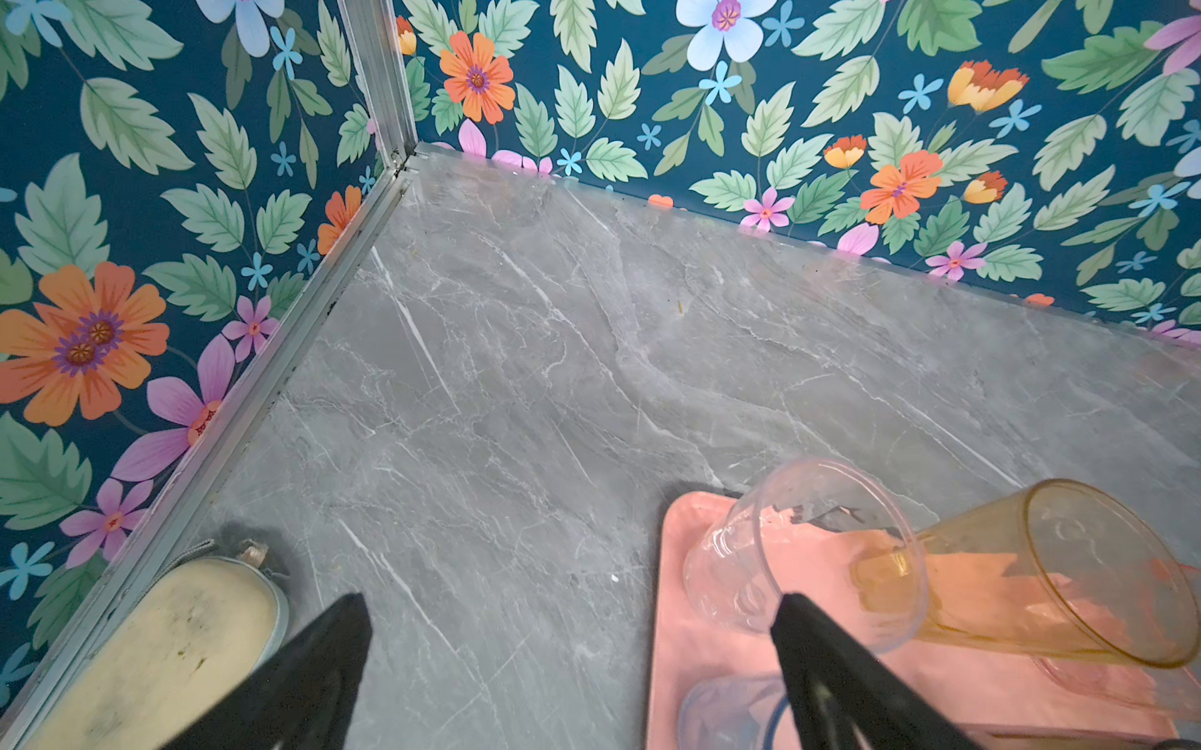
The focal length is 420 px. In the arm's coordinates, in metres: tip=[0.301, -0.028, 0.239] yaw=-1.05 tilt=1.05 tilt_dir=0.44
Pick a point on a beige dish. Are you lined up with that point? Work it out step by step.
Beige dish: at (162, 648)
Where the gripper would land, going straight down: (536, 652)
Error right in the picture ≈ -0.199 m
Error up in the picture ≈ 0.000 m
Picture right, in the arm's axes = (cos(yaw), sin(yaw)) = (cos(-1.05), sin(-1.05)) = (0.498, -0.867)
Picture up, in the arm's axes = (-sin(yaw), cos(yaw)) = (0.867, 0.498)
Move = error right × picture right + error up × picture up = -0.199 × (0.498, -0.867) + 0.000 × (0.867, 0.498) = (-0.099, 0.173) m
Goal = tip + move = (0.301, -0.028) + (-0.099, 0.173) = (0.202, 0.145) m
Distance to move = √((-0.099)² + 0.173²) = 0.199 m
Lined up (within 0.02 m)? 0.199 ≥ 0.02, so no
